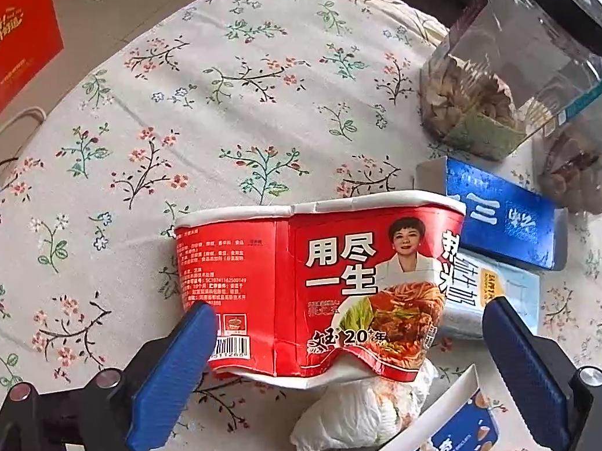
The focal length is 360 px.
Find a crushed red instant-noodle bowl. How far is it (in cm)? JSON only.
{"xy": [323, 288], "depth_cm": 15.1}
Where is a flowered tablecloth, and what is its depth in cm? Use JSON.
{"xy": [218, 86], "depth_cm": 24.1}
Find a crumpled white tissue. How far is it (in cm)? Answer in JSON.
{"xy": [358, 410], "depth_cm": 16.2}
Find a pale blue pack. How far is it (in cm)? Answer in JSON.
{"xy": [519, 290], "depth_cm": 21.9}
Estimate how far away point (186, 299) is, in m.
0.154
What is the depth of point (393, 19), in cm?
32.4
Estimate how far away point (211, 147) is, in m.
0.222
